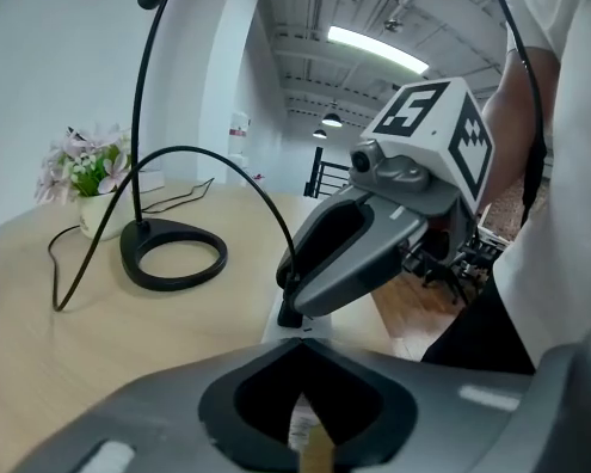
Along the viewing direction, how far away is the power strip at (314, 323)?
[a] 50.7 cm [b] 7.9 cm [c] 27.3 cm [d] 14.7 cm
d
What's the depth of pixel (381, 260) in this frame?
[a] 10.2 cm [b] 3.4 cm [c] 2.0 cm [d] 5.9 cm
a
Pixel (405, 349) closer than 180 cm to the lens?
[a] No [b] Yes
b
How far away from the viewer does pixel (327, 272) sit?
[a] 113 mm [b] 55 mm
a
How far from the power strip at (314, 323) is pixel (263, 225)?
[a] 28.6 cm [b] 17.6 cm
a
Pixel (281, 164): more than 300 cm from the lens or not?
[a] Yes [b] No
a
